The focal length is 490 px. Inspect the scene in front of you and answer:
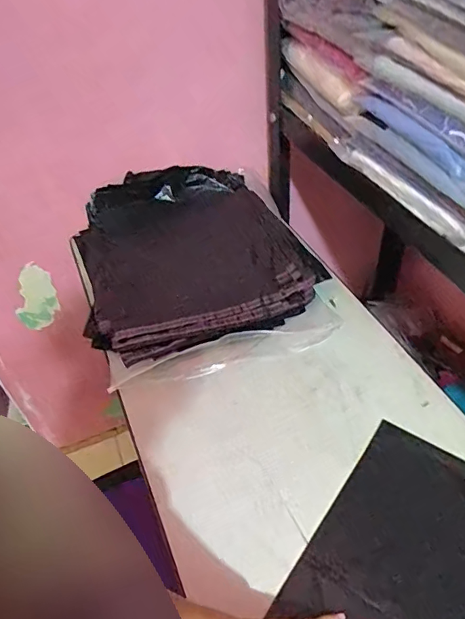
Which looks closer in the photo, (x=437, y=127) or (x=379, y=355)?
(x=437, y=127)

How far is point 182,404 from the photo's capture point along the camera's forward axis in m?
0.73

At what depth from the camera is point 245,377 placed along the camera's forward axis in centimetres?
76.6

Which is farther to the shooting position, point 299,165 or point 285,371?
point 299,165

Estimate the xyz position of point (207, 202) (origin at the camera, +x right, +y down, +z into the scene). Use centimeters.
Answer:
(-5.8, -25.0, 114.1)

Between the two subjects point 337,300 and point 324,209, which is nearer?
point 337,300

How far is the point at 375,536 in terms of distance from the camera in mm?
597

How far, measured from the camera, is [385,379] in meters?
0.76

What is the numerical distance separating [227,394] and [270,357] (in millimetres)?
98

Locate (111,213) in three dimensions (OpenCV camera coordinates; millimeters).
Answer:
(-264, -209, 1063)

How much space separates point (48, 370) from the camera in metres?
1.25

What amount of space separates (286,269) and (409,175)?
29.1 centimetres

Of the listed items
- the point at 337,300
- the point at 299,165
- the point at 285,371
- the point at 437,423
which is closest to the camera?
the point at 437,423

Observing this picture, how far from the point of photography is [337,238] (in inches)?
52.34

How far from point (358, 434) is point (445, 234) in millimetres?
301

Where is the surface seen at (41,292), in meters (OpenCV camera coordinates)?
(-0.439, -0.040, 1.122)

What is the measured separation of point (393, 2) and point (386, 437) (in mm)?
566

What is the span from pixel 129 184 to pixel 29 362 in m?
0.53

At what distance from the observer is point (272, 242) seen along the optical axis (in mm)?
960

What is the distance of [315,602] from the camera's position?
551 millimetres

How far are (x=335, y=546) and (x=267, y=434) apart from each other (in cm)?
17.1

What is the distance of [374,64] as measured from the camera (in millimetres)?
663

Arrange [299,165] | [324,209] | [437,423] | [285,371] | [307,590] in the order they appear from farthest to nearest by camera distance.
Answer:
[324,209] → [299,165] → [285,371] → [437,423] → [307,590]
